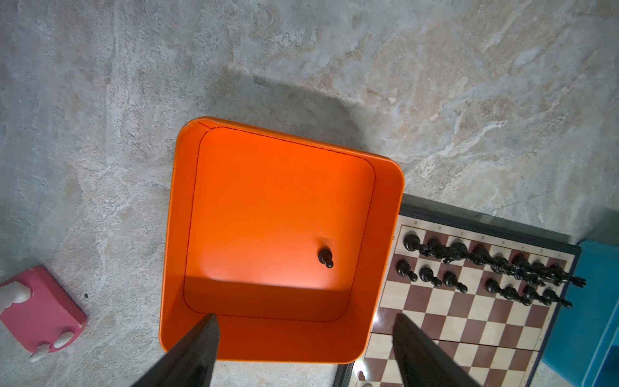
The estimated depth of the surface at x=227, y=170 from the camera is 21.5 cm.
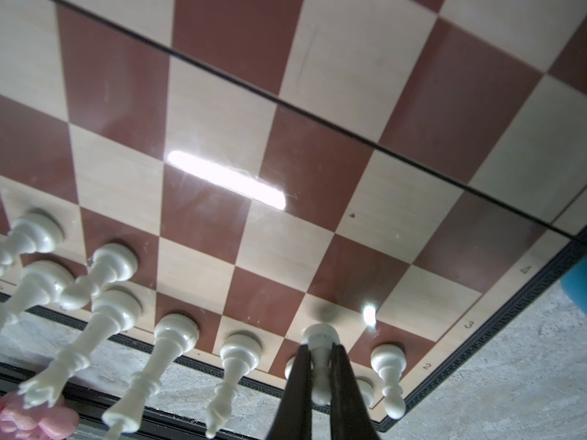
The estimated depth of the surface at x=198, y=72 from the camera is 7.2 cm.
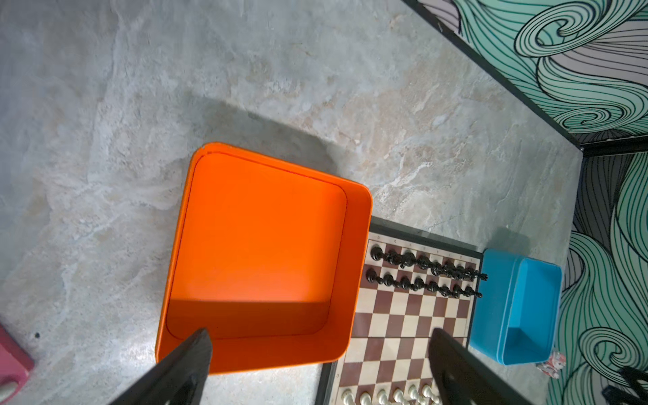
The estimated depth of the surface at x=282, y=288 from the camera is 27.3 cm.
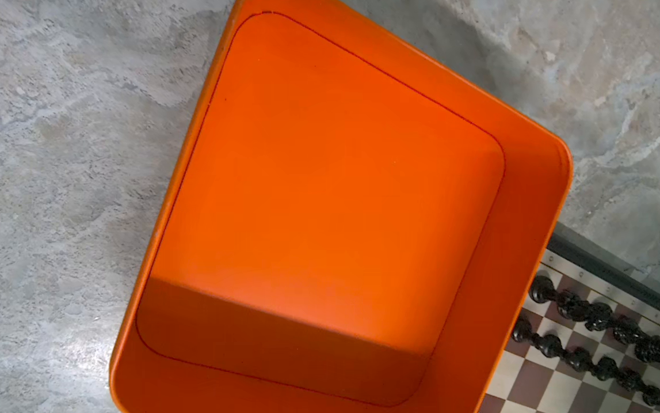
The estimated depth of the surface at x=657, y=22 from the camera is 27.0 cm.
